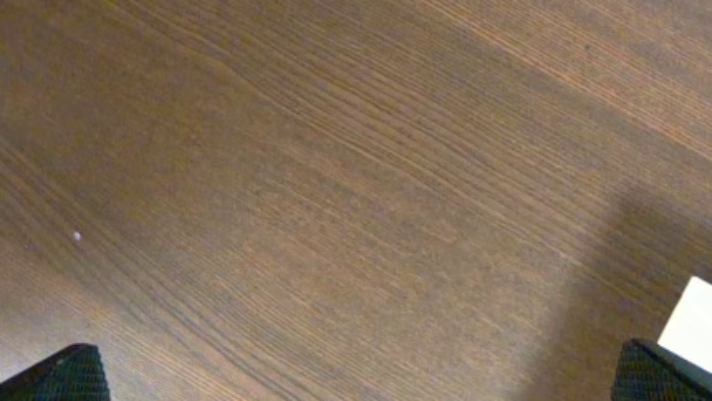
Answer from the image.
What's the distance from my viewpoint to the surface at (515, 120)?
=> 0.351 metres.
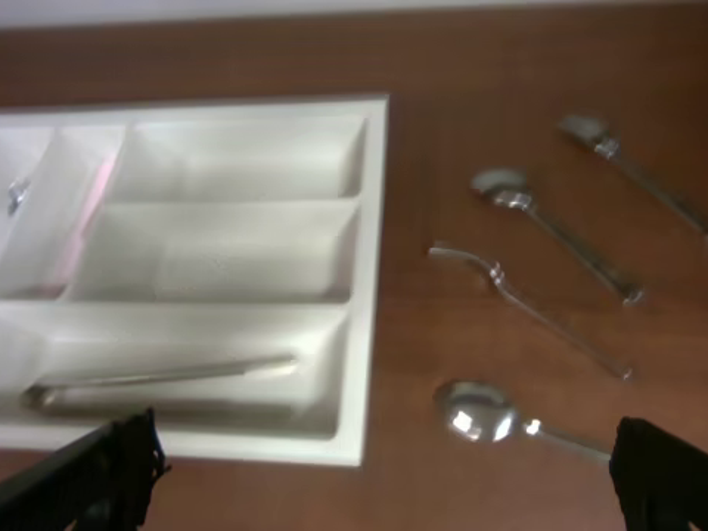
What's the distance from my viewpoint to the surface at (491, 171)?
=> 0.465 metres.
